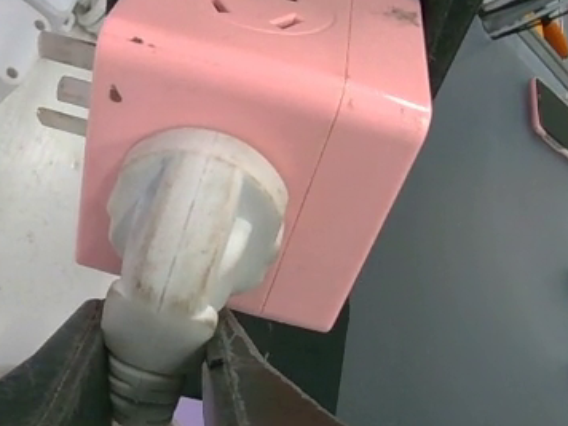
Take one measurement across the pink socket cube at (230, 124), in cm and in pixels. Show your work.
True size: about 5.7 cm
Endpoints: (93, 85), (406, 175)
Size in pixels = sqrt((406 - 93)^2 + (175 - 85)^2) = 326 px
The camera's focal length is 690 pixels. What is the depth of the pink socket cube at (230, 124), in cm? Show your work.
Depth = focal length * true size / size in pixels = 690 * 5.7 / 326 = 12.1 cm
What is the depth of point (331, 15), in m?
0.135
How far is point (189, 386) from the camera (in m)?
0.129
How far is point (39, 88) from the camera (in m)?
0.392
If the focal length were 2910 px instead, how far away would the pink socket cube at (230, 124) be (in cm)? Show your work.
Depth = focal length * true size / size in pixels = 2910 * 5.7 / 326 = 50.9 cm
